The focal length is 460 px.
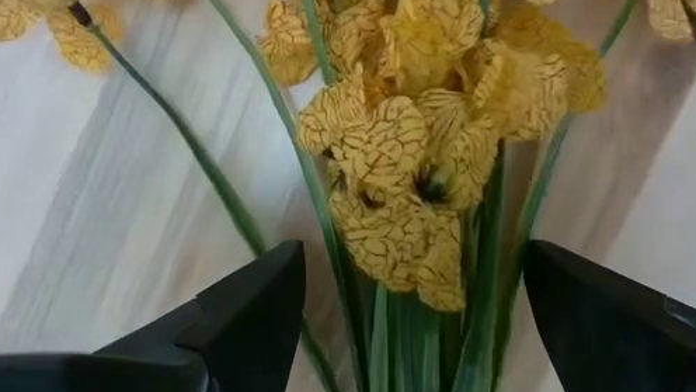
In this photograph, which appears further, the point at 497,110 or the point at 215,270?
the point at 215,270

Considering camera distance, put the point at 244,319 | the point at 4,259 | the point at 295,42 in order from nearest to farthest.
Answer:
the point at 244,319 → the point at 295,42 → the point at 4,259

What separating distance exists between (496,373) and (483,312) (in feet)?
0.070

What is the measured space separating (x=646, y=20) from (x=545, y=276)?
2.75 inches

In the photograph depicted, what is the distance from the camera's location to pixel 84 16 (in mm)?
110

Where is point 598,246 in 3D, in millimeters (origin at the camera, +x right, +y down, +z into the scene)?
(64, 13, 112)

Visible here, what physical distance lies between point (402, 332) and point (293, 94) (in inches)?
2.44

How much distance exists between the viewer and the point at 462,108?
8.4 cm

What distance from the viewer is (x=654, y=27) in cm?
10.5

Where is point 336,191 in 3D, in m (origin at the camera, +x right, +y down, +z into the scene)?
(-0.002, -0.001, 0.091)

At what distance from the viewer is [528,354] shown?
116 mm

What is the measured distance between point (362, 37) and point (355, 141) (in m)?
0.024

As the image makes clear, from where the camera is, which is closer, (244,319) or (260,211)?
(244,319)

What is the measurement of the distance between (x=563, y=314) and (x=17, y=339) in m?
0.136

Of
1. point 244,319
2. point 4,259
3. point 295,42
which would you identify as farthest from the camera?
point 4,259

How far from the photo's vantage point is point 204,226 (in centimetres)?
11.9

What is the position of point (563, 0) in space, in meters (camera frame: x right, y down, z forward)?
(0.053, -0.048, 0.107)

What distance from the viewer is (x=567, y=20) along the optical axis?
108 mm

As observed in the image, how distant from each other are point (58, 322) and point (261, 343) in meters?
0.078

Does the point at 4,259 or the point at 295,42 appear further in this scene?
the point at 4,259

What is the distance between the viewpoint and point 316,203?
0.113m

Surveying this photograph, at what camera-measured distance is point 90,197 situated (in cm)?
12.1

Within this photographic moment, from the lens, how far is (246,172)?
0.117m
